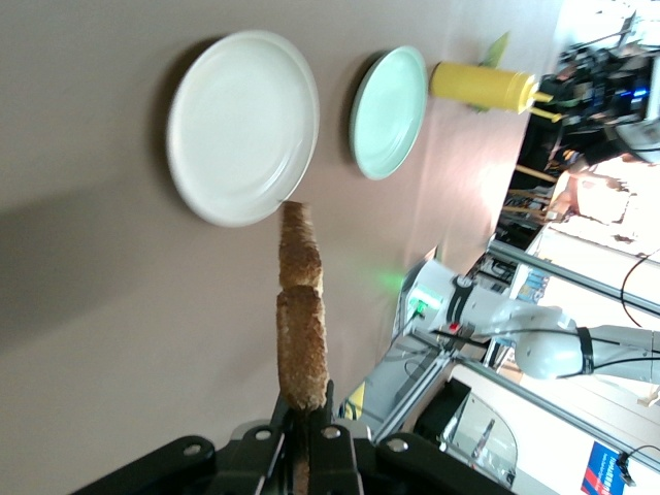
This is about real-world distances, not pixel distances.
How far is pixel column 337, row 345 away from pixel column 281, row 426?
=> 74.6 cm.
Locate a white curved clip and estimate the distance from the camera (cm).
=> No white curved clip in view, so I can't say.
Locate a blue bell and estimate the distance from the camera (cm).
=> I can't find the blue bell in this picture.
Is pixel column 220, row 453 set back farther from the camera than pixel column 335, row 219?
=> Nope.
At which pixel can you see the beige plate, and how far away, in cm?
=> column 243, row 126, 43.6 cm
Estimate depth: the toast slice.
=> 13.6 cm.
